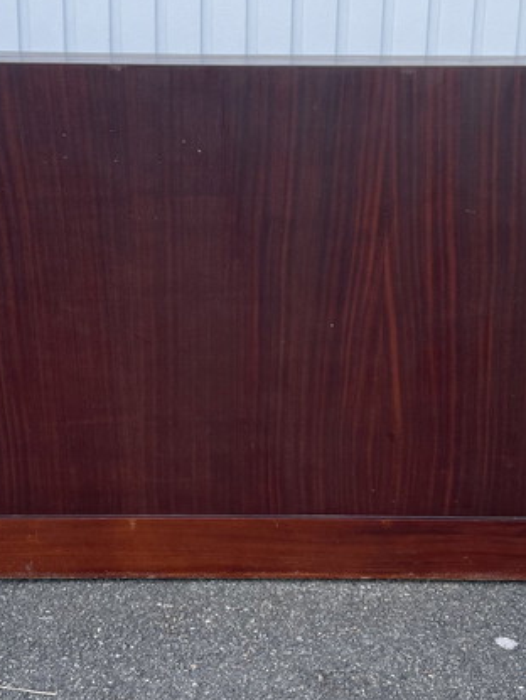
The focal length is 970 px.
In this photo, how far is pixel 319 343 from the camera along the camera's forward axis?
233 cm

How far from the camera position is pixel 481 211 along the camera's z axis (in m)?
2.25

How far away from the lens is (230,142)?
2.19 meters

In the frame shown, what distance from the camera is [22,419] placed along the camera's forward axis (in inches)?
93.2

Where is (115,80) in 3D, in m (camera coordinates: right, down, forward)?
(-0.33, -0.60, 2.14)

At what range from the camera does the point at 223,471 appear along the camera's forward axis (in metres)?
2.42

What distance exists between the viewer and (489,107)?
2173 millimetres

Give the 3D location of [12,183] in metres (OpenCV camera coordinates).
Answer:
(-0.57, -0.38, 2.21)

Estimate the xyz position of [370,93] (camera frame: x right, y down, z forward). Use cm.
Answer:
(24, -58, 216)

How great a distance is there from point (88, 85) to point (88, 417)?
79 cm

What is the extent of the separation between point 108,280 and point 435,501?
975 mm

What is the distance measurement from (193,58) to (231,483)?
42.3 inches

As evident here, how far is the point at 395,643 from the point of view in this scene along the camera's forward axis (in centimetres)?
226

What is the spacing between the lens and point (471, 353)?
92.2 inches

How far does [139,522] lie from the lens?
8.02 ft

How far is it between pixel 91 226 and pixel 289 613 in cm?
103

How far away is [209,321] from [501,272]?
0.70 m

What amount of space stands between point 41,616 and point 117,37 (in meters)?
1.64
